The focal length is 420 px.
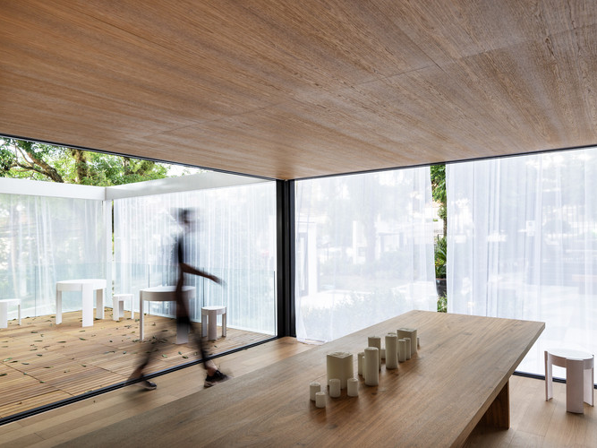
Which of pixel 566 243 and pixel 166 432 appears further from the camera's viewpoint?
pixel 566 243

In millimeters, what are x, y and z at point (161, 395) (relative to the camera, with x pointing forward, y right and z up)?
(3769, -1221, -1529)

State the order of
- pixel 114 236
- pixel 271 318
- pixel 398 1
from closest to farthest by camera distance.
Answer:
pixel 398 1
pixel 271 318
pixel 114 236

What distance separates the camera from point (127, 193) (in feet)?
25.0

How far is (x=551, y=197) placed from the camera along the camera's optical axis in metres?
4.01

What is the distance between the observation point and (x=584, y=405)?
11.1 feet

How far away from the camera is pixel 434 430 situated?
4.68 ft

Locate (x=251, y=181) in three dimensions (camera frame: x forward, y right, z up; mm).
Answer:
(5880, -663, 594)

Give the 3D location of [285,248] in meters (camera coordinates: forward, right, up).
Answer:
(5.93, -0.18, -0.35)

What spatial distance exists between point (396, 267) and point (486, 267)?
1.00 m

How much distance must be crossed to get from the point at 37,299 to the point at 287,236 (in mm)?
4035

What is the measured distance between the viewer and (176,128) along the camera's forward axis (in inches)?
119

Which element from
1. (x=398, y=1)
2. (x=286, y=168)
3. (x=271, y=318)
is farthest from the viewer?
(x=271, y=318)

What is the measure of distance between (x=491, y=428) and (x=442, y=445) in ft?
7.10

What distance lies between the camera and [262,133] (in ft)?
10.4

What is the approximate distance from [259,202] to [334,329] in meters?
2.03

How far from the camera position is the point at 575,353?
339 centimetres

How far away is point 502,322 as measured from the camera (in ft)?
10.5

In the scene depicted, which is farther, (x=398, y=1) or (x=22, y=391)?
(x=22, y=391)

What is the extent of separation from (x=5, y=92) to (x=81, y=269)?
18.7 ft

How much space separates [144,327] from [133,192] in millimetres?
2547

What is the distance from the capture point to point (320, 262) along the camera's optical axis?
5.65m

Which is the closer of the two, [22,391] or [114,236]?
[22,391]
